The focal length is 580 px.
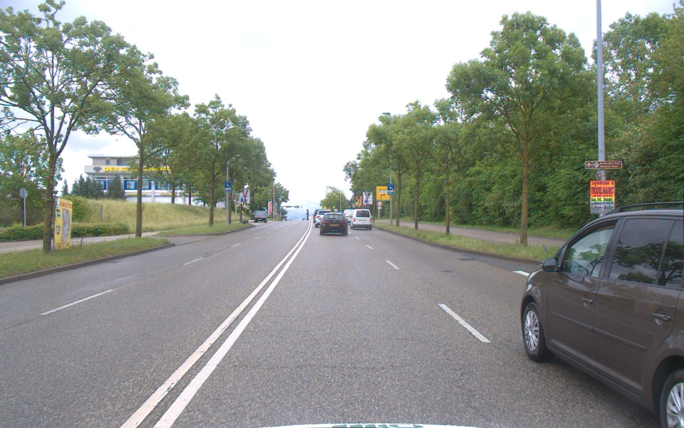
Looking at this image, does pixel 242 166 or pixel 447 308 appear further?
pixel 242 166

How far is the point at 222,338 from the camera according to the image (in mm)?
6948

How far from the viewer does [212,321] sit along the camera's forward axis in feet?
26.9

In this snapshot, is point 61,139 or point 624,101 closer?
point 61,139

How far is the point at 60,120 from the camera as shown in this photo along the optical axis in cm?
1987

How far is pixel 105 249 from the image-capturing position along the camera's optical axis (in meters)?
22.0

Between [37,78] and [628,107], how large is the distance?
85.9 feet

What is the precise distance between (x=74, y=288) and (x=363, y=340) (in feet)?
27.5

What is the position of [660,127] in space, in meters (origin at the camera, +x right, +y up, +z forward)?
(11.82, 2.98, 21.75)

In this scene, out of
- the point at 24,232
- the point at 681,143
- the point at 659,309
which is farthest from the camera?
the point at 24,232

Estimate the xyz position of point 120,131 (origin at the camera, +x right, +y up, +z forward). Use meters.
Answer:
(-10.47, 3.48, 26.53)

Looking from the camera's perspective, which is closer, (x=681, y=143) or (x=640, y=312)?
(x=640, y=312)

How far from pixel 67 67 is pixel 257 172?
125 feet

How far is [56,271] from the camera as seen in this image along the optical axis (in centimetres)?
1653

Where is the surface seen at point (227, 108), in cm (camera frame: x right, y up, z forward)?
(-997, 802, 4771)

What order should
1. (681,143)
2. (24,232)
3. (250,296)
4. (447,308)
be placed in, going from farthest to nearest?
(24,232)
(681,143)
(250,296)
(447,308)

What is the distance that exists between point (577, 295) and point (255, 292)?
6914 mm

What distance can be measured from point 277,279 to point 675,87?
14.7 meters

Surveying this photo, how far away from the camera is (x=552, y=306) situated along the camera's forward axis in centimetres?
581

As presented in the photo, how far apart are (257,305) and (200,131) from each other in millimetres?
38599

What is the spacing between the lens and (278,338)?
698 cm

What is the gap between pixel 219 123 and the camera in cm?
4566

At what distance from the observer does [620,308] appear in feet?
14.7
